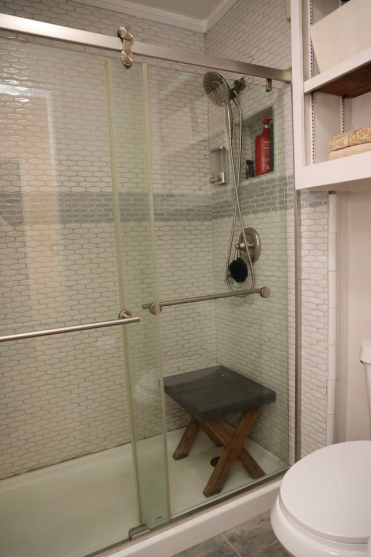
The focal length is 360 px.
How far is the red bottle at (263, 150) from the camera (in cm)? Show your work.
Endpoints: (263, 120), (263, 175)
Actual span ≈ 25.2 cm
Span in the image = 175 - 120 = 55 px
Depth = focal length · actual span / span in the image = 360 · 25.2 / 55 = 164.9 cm
